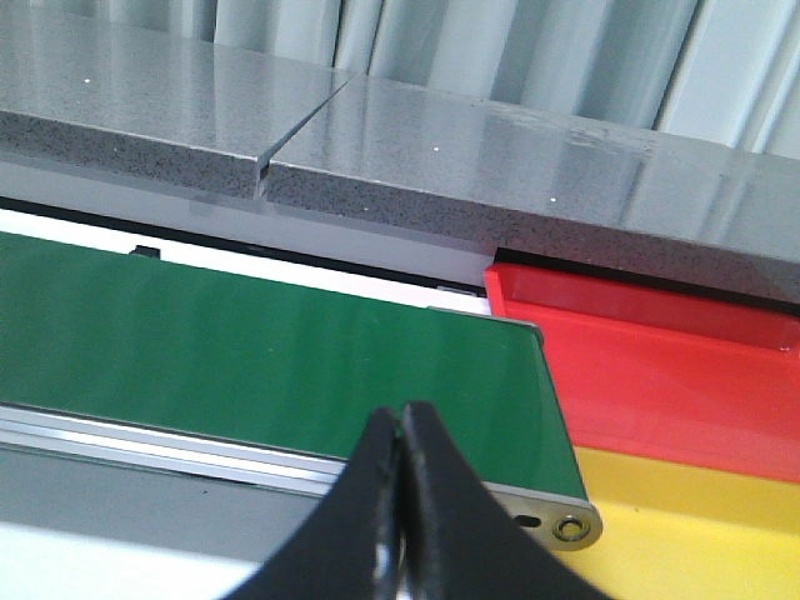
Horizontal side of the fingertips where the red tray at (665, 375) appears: right
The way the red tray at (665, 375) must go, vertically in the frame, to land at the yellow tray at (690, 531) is down.
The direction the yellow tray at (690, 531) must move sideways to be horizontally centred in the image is left.
